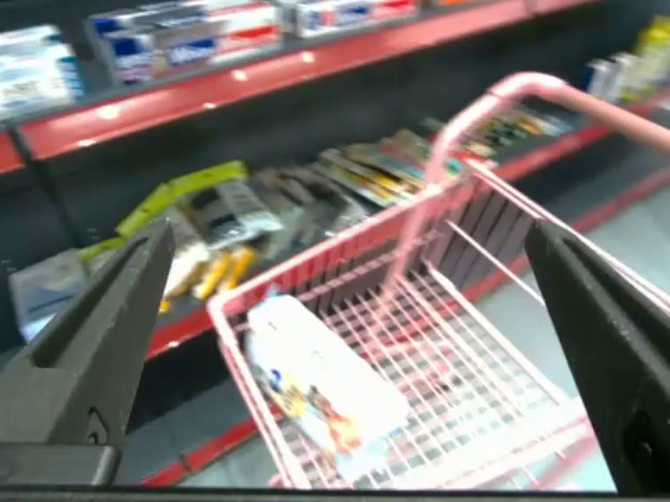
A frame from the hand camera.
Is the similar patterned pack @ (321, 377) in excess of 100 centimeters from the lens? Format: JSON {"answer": false}
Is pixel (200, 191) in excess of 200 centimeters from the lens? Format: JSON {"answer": false}
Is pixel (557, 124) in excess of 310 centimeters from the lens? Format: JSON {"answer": false}
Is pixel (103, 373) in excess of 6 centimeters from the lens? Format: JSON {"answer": true}
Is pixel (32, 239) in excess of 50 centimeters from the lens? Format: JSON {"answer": true}
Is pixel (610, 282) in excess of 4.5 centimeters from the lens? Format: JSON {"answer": true}
